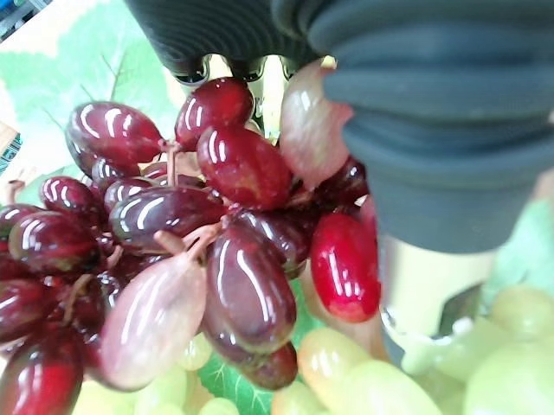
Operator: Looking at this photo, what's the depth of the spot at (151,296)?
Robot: Roughly 7.2 cm.
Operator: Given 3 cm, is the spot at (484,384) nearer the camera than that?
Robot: no
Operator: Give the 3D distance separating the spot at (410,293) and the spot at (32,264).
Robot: 10.7 cm or so.
